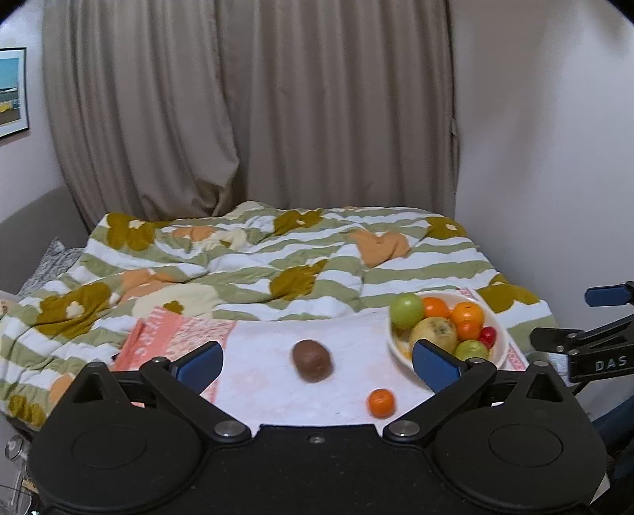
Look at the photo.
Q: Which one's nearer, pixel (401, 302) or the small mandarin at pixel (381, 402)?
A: the small mandarin at pixel (381, 402)
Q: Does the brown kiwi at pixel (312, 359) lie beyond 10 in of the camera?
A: yep
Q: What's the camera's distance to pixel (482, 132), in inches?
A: 40 in
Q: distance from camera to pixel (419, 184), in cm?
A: 150 cm
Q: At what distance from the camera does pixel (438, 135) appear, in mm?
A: 1302 mm
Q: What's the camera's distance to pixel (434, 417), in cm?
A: 7 cm
